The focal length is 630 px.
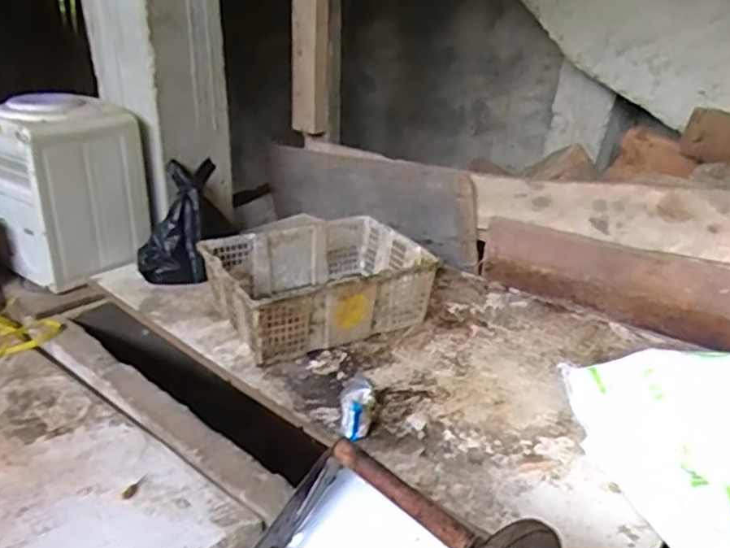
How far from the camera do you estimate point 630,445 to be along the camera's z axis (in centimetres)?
101.3

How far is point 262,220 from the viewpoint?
2.254 metres

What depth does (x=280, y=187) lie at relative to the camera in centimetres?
221.0

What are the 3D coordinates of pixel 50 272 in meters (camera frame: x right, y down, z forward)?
(-0.831, -0.003, 1.667)

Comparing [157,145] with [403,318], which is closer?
[403,318]

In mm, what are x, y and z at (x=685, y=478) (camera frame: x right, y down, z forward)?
(475, 303, 937)

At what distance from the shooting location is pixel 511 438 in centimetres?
113.1

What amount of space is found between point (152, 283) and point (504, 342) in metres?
0.880

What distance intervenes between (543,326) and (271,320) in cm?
65.4

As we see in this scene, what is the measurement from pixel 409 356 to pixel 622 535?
562 mm

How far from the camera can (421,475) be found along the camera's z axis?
1.042 m

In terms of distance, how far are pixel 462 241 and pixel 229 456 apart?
94.1cm

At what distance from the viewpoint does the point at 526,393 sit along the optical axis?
1.245m

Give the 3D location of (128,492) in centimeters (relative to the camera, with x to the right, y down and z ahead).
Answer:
(-38.4, 35.5, 102.8)

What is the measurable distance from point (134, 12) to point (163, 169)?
396 millimetres

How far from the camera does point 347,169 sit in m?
2.018

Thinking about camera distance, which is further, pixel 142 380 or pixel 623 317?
pixel 623 317

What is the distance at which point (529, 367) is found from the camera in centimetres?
134.6

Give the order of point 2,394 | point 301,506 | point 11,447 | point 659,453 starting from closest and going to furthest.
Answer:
1. point 301,506
2. point 659,453
3. point 11,447
4. point 2,394

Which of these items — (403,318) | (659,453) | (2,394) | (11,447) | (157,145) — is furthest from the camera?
(157,145)

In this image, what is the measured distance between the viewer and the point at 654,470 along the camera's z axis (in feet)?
3.193

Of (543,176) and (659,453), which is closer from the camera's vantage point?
(659,453)

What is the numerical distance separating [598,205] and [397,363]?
2.090 feet
